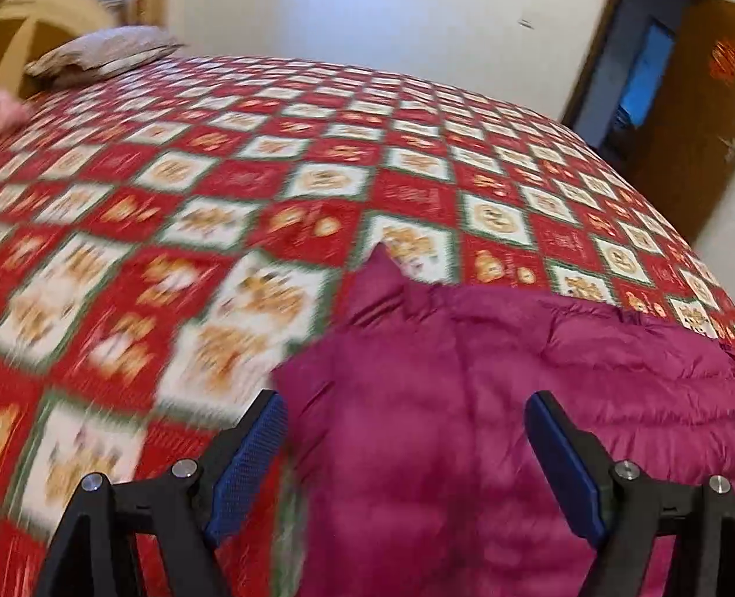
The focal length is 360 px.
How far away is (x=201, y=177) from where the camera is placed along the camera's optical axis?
340mm

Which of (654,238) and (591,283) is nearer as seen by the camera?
(591,283)

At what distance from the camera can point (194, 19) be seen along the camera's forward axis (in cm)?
128.6

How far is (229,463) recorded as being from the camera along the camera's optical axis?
0.253 feet

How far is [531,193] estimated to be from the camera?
45.9 centimetres

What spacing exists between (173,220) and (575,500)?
32.3cm

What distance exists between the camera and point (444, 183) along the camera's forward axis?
412 mm

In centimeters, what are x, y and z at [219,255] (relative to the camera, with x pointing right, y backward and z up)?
(-11.0, -25.6, 3.1)

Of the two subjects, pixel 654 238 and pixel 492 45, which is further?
pixel 492 45

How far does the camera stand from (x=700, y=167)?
4.429 ft

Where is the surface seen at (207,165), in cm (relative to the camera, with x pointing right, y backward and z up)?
(-17.9, -36.0, 14.5)

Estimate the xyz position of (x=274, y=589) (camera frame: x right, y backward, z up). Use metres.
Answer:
(-0.043, -0.113, -0.120)

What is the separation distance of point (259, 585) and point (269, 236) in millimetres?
239

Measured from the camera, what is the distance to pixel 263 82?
671mm

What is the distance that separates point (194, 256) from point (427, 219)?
0.21 meters

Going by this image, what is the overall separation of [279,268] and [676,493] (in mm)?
253

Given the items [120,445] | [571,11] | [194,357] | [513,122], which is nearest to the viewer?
[120,445]

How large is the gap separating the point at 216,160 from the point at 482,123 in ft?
1.93

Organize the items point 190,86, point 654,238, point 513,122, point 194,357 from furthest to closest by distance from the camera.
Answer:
1. point 513,122
2. point 190,86
3. point 654,238
4. point 194,357

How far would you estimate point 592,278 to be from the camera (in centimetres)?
32.3

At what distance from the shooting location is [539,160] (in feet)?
1.94

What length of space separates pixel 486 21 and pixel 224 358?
1979 mm
